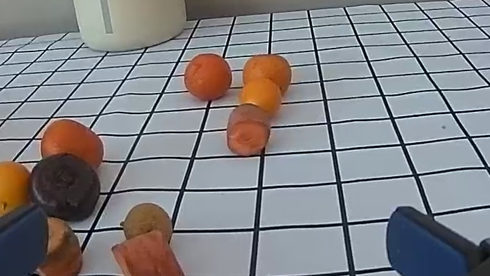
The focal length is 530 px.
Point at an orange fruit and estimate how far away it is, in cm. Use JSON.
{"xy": [72, 143], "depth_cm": 32.2}
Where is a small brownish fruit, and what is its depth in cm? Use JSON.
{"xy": [148, 221], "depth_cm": 25.1}
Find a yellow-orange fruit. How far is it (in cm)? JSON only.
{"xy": [5, 187], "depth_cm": 29.1}
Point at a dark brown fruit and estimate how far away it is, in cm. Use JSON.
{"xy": [65, 187], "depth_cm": 29.0}
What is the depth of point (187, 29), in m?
0.64
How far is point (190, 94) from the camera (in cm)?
45.2
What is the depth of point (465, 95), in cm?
38.3
